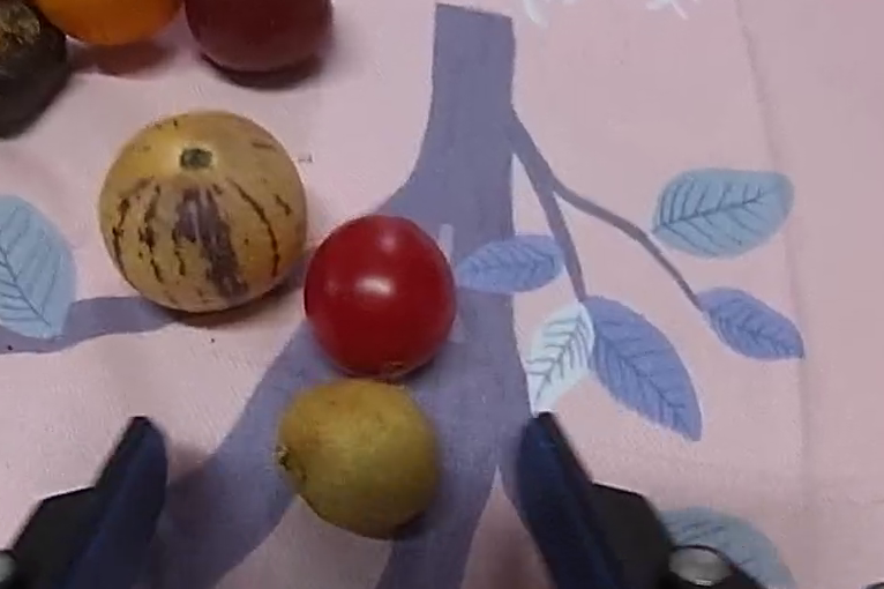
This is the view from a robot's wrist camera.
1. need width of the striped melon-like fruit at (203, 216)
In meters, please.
Around 0.040m
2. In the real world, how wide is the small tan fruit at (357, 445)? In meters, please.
Around 0.025m
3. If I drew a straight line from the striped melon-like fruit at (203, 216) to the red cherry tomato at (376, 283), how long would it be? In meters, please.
Around 0.034m
